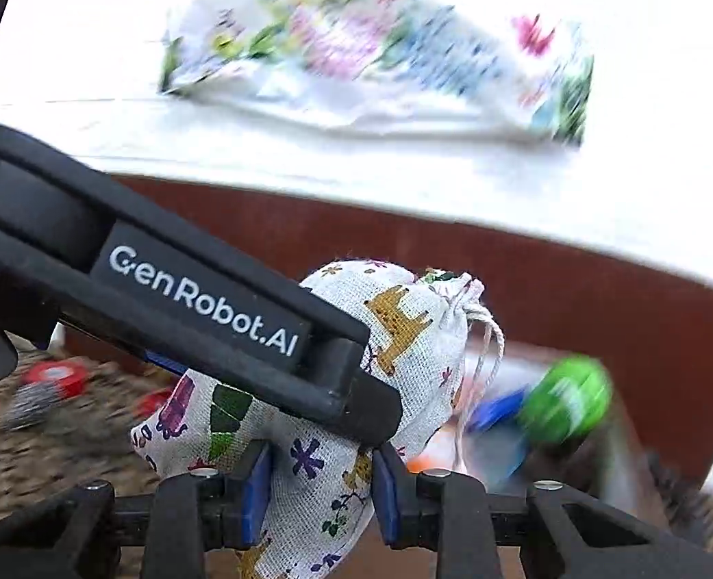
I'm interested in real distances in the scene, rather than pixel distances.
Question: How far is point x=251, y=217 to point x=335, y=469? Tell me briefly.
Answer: Roughly 45.0 cm in a straight line.

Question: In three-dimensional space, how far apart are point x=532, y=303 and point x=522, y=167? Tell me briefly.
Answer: It comes to 14.1 cm.

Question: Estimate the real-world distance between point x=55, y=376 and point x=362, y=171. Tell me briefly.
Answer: They're about 42.4 cm apart.

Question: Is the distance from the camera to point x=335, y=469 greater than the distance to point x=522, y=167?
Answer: no

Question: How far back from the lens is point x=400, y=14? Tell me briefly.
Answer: I'd estimate 43.5 cm.

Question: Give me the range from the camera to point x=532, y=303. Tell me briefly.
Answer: Around 49.2 cm.

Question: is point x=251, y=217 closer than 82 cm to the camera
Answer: yes

